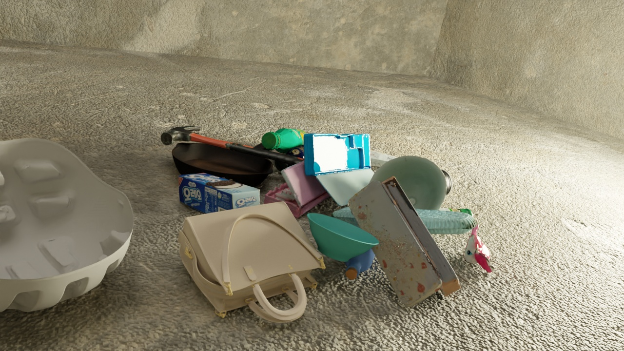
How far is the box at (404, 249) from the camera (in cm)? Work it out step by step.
Edge pixels: (369, 183), (432, 294)
Real size ≈ 21.5 cm
Apparent size = √((432 − 369)² + (294 − 183)²) = 128 px
Focal length ≈ 450 px
Distance = focal length × real size ÷ apparent size = 450 × 21.5 ÷ 128 = 75.6 cm
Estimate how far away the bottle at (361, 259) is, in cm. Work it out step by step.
Edge pixels: (377, 240), (347, 278)
Real size ≈ 8.2 cm
Apparent size = √((377 − 347)² + (278 − 240)²) = 48 px
Distance = focal length × real size ÷ apparent size = 450 × 8.2 ÷ 48 = 76.9 cm
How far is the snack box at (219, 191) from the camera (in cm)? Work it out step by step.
Edge pixels: (178, 193), (259, 193)
Real size ≈ 14.8 cm
Apparent size = 259 − 178 = 81 px
Distance = focal length × real size ÷ apparent size = 450 × 14.8 ÷ 81 = 82.2 cm
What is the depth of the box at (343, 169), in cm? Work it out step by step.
Edge pixels: (339, 134), (339, 205)
Real size ≈ 16.2 cm
Apparent size = 205 − 134 = 71 px
Distance = focal length × real size ÷ apparent size = 450 × 16.2 ÷ 71 = 102.7 cm
